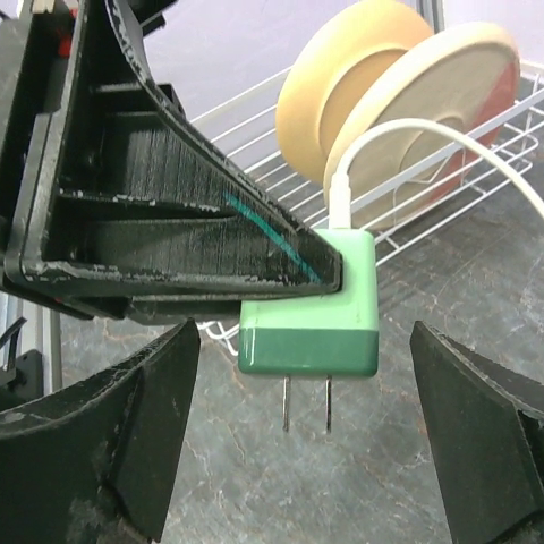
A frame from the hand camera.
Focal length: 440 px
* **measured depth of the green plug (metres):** 0.128
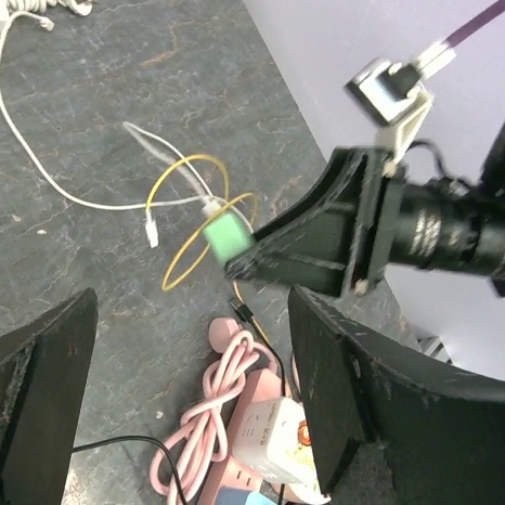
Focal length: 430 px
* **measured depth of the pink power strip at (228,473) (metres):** 0.382
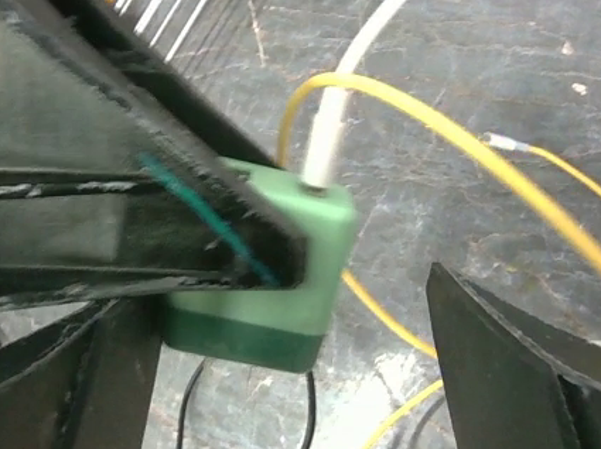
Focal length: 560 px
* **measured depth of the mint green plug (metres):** 0.129
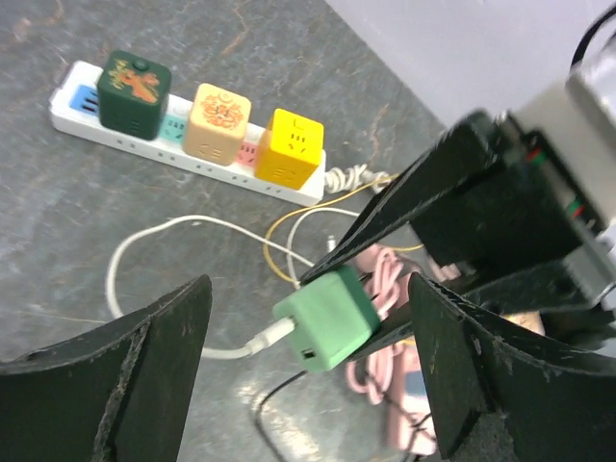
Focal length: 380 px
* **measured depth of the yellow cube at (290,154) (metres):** 0.396
